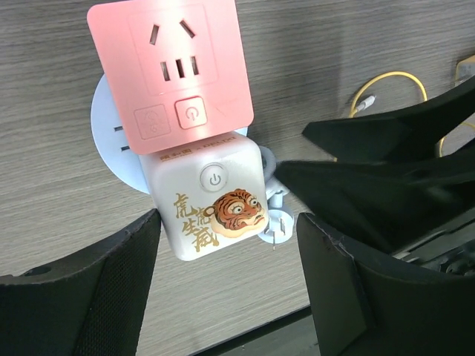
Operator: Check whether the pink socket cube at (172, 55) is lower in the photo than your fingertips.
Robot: no
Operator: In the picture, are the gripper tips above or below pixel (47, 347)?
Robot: above
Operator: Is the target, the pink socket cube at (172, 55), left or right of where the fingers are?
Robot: left
